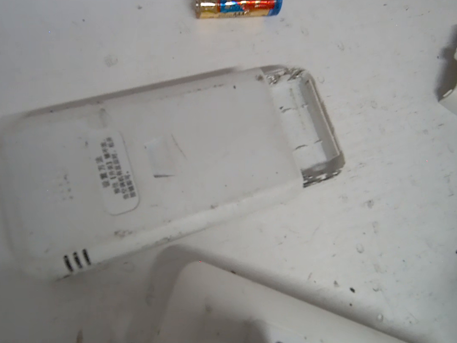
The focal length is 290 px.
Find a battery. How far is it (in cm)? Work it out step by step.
Position in the image: (217, 4)
Edges: (194, 4), (281, 3)
Size in the image = √((281 − 194)² + (4 − 3)²) = 87 px
True size ≈ 4.3 cm
Distance from the camera = focal length × true size ÷ size in the image = 290 × 4.3 ÷ 87 = 14.3 cm
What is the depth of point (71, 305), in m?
0.104
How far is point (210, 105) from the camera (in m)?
0.112
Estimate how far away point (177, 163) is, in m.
0.105
